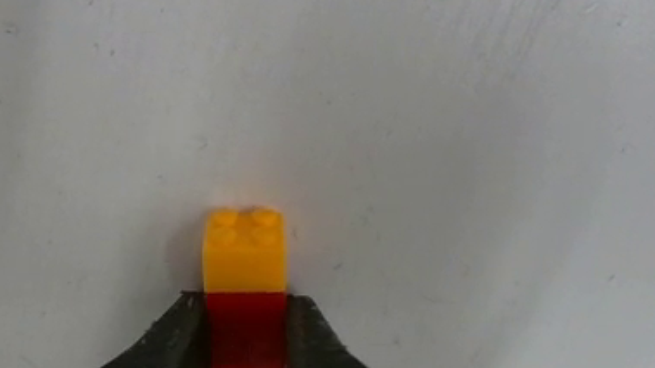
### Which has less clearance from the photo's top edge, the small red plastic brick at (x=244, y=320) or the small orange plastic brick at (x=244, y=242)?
The small orange plastic brick

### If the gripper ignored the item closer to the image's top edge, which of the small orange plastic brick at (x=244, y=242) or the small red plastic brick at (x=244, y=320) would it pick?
The small red plastic brick

